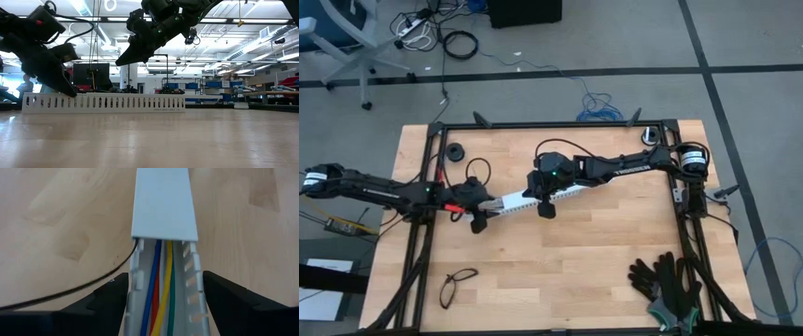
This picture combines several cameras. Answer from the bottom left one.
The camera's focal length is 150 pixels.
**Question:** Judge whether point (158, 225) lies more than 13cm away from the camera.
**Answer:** no

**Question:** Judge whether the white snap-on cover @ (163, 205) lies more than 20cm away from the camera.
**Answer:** no

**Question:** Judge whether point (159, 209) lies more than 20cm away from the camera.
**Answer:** no

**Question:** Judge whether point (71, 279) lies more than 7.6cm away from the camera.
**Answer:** yes

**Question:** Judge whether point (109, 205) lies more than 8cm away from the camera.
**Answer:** yes

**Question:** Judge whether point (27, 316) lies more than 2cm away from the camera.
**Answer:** yes

